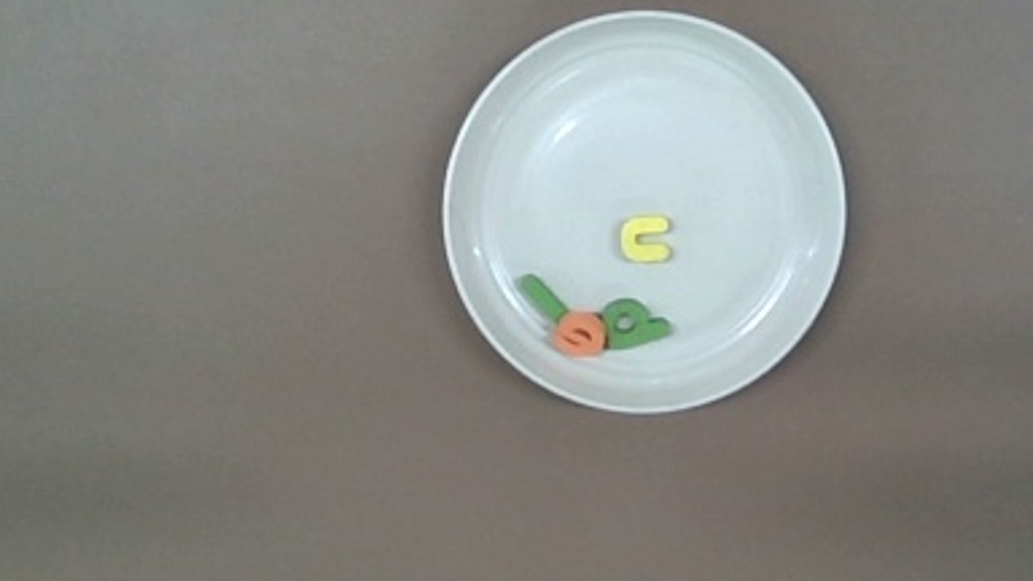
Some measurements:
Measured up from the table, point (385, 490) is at 0 mm.
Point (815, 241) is 16 mm above the table.
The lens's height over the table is 538 mm.
